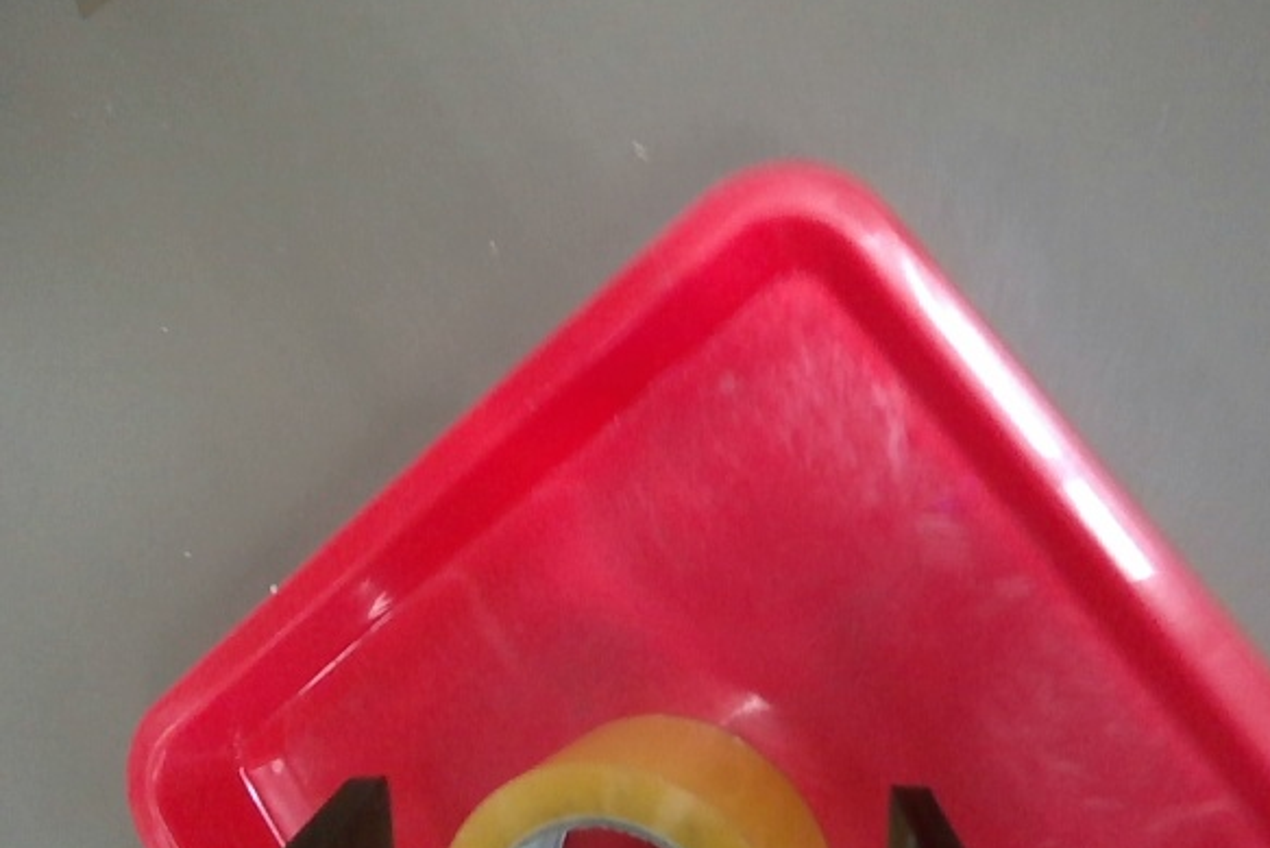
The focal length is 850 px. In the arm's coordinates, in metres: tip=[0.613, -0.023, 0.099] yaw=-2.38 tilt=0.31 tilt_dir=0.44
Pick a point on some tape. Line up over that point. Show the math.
Tape: pixel (652, 829)
Going straight down, the gripper lands at: (763, 680)
Error right in the picture ≈ -0.014 m
Error up in the picture ≈ -0.023 m
Picture right, in the arm's axes = (cos(yaw), sin(yaw)) = (cos(-2.38), sin(-2.38)) = (-0.724, -0.690)
Picture up, in the arm's axes = (-sin(yaw), cos(yaw)) = (0.690, -0.724)
Move = error right · picture right + error up · picture up = -0.014 · (-0.724, -0.690) + (-0.023) · (0.690, -0.724) = (-0.006, 0.026) m
Goal = tip + move = (0.613, -0.023) + (-0.006, 0.026) = (0.607, 0.003) m
Length of the move = √((-0.006)² + 0.026²) = 0.027 m
Lined up before the move (within 0.02 m)? 0.027 ≥ 0.02, so no
